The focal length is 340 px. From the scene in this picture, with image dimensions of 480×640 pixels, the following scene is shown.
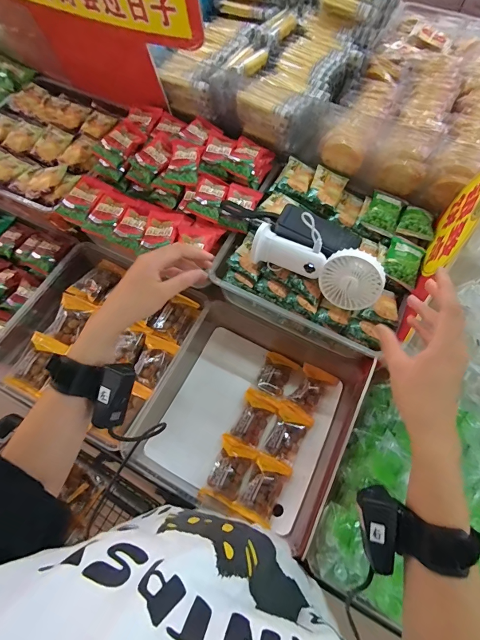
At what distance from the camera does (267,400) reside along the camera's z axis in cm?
60.5

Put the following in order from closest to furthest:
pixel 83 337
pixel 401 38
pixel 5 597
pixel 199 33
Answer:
pixel 5 597 → pixel 83 337 → pixel 199 33 → pixel 401 38

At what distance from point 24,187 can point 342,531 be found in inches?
29.69

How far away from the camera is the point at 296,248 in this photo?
1.615 ft

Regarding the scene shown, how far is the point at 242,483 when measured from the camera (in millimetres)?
554

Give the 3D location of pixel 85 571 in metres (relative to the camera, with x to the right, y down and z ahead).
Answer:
(-0.101, 0.164, 0.219)

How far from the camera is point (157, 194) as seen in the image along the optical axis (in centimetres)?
60.4

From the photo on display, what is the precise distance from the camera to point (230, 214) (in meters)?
0.558

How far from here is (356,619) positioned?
48.4cm

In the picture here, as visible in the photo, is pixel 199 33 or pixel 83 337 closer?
pixel 83 337

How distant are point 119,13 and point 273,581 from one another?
30.41 inches

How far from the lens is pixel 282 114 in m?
0.554

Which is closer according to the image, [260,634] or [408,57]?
[260,634]

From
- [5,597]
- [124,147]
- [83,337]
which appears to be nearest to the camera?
[5,597]

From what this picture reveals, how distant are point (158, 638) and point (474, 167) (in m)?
0.655

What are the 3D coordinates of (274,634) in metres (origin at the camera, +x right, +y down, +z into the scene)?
(0.023, 0.207, 0.221)

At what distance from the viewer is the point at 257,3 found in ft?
2.125

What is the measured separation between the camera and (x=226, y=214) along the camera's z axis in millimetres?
559

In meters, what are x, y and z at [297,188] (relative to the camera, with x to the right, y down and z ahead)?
(0.100, -0.229, 0.587)

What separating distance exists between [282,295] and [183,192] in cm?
25.3

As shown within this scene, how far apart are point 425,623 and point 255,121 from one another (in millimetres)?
691

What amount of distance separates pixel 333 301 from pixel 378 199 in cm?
21.5

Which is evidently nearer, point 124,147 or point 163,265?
point 163,265
